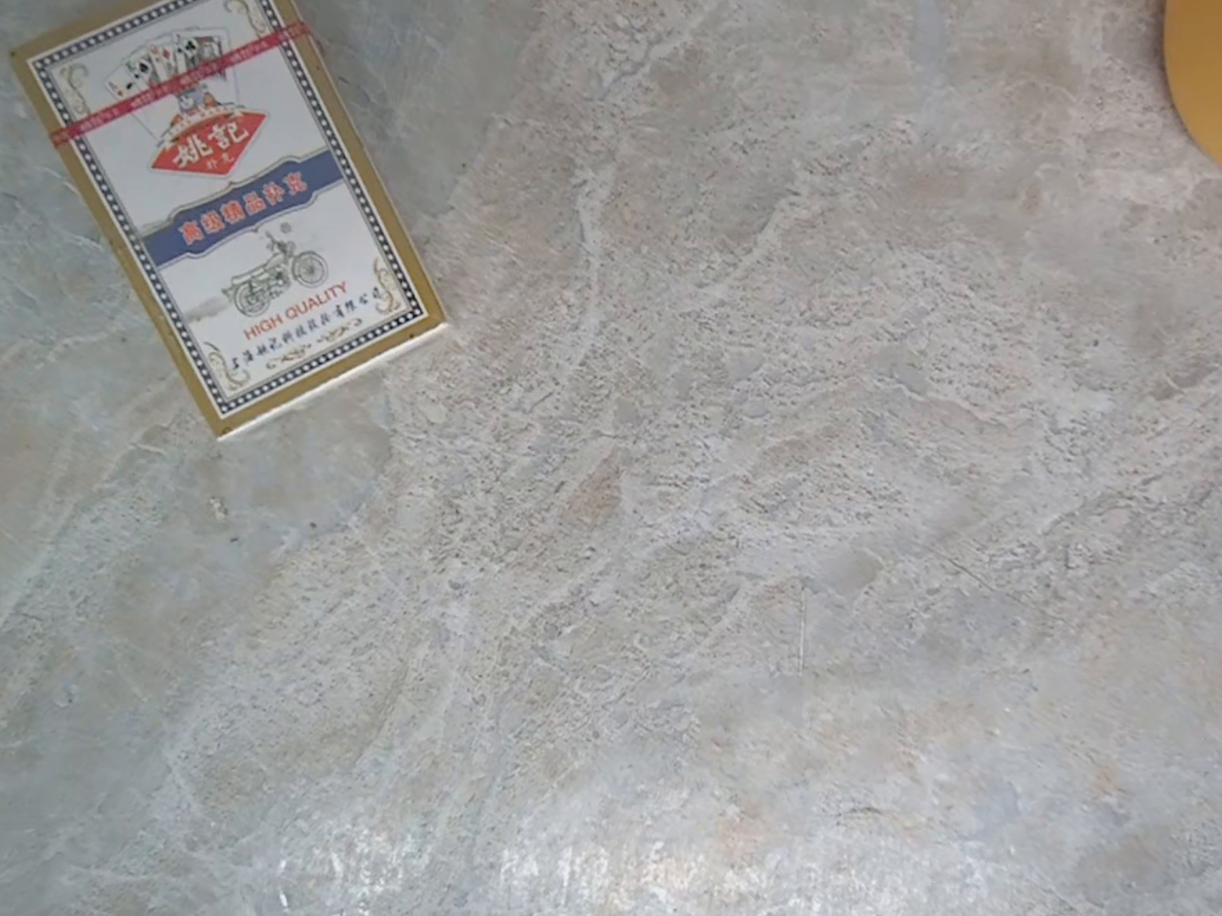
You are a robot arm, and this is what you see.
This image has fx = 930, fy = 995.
Before I do anything, I need to know how wide the box is.
=> 2.2 inches
